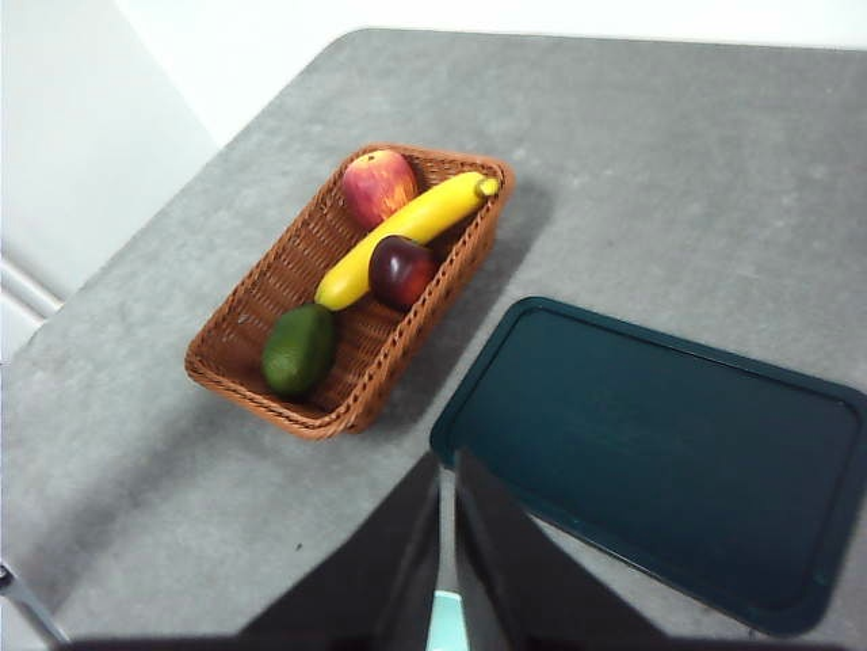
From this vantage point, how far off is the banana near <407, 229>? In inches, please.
21 inches
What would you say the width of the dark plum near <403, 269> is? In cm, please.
5 centimetres
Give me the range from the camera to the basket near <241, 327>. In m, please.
0.56 metres
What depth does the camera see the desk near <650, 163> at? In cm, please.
57 centimetres
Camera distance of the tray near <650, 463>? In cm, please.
40 centimetres
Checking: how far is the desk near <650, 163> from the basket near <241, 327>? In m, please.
0.41 metres
